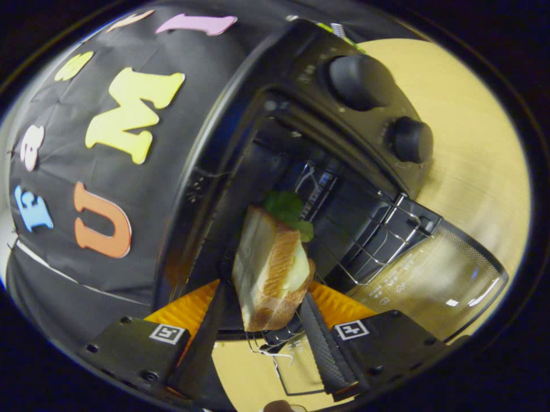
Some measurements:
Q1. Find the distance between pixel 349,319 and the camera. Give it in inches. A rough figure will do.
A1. 3

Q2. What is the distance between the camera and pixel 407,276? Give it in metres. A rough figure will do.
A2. 0.13

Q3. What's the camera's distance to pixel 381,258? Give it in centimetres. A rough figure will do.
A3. 16

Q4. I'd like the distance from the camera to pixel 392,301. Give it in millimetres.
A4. 130

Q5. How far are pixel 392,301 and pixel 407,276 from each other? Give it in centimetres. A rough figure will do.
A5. 3

